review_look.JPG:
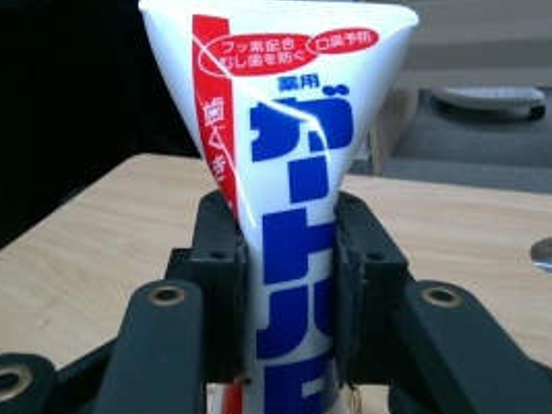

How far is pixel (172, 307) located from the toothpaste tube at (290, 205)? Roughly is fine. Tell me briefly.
Somewhere around 3 cm.
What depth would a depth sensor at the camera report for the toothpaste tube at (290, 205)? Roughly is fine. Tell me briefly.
Depth: 9 cm.
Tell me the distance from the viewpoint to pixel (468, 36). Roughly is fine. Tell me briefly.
123 cm, roughly.
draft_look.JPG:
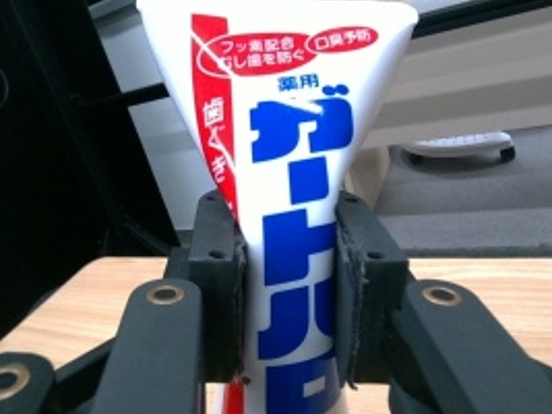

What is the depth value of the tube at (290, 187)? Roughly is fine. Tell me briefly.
It's roughly 9 cm from the lens.
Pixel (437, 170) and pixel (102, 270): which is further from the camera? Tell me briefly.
Farther: pixel (437, 170)
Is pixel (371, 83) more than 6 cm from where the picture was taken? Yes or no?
yes
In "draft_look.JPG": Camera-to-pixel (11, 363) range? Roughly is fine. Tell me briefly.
I'd estimate 6 cm.
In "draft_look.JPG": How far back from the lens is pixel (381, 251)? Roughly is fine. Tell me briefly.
It's about 8 cm away.
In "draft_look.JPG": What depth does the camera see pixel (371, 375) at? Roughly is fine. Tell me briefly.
8 cm from the camera.
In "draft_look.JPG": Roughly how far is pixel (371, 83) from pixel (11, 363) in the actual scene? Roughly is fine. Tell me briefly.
It comes to 8 cm.
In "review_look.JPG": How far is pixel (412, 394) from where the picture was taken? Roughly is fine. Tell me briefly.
7 cm from the camera.
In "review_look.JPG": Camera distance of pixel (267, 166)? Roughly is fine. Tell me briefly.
Around 9 cm.
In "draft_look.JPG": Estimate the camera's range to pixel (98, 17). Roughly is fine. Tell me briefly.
The depth is 150 cm.
